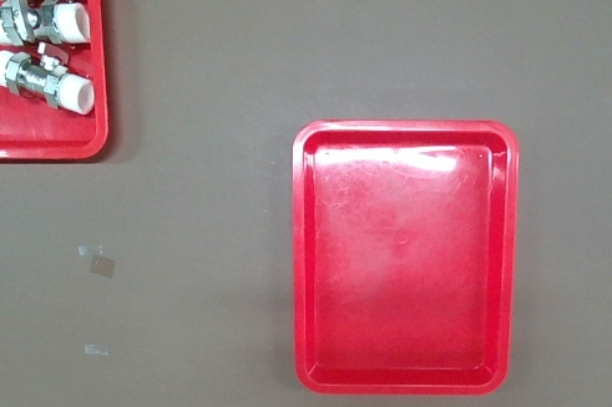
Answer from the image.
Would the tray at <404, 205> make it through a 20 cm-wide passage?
no
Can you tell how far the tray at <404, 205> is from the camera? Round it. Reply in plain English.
The camera is 60 cm from the tray at <404, 205>.
